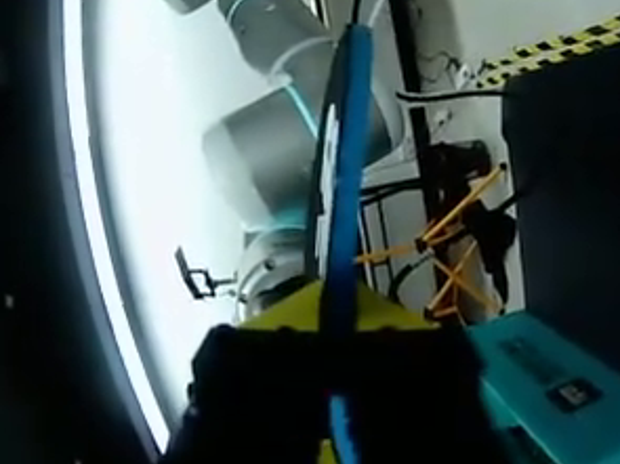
How far does the surface at (x=600, y=137) lie from the point of view of this shot? Give it in meters. Roughly is fine. Format: JSON
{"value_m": 0.4}
Is the surface at (x=501, y=22) nearer to the point the photo was taken from than the surface at (x=55, y=80)? Format: JSON
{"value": true}
Please tell me the depth of the surface at (x=190, y=238) as seen from the camera. Give it in meters. Roughly is fine. Format: JSON
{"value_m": 3.1}
depth of the surface at (x=377, y=177)
Give it in meters. Roughly is fine. Format: JSON
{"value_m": 3.2}
What's the range from the camera to the surface at (x=85, y=393)? Give it in meters. Roughly is fine. Format: JSON
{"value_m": 3.0}
Let me check the distance from the surface at (x=190, y=238) to the surface at (x=377, y=177). Give it in meters. Roughly is fine. Format: JSON
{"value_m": 1.4}
